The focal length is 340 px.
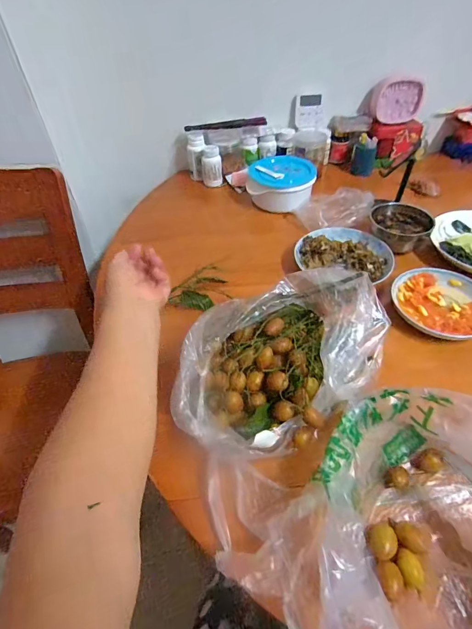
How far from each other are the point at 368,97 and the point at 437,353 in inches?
29.83

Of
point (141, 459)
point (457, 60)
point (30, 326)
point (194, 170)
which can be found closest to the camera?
point (141, 459)

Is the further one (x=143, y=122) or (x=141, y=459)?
(x=143, y=122)

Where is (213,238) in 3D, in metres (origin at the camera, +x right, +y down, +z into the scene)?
(-0.052, -0.178, 0.801)

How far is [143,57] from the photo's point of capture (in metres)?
0.933

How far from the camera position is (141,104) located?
0.987 m

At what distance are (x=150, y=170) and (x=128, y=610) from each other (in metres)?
1.100

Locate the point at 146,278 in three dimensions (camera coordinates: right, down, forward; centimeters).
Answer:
(-12.3, -4.9, 46.8)

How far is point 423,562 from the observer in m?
0.323

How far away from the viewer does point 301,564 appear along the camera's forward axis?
31.8 centimetres

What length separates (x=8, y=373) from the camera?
99.0cm

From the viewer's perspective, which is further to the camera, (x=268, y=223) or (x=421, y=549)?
(x=268, y=223)

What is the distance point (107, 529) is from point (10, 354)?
3.272 feet

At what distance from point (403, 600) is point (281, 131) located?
96.2 centimetres

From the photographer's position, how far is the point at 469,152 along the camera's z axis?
0.918 m

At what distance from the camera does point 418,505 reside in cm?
36.5

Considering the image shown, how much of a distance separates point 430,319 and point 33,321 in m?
1.080

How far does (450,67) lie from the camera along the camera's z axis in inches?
51.91

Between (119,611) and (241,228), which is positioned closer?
(119,611)

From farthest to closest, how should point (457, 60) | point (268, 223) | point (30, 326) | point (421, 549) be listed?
point (457, 60)
point (30, 326)
point (268, 223)
point (421, 549)

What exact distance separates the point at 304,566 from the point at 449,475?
7.96 inches

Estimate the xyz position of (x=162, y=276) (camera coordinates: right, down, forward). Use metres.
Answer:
(-0.098, -0.050, 0.456)

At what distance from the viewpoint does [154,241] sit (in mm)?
813
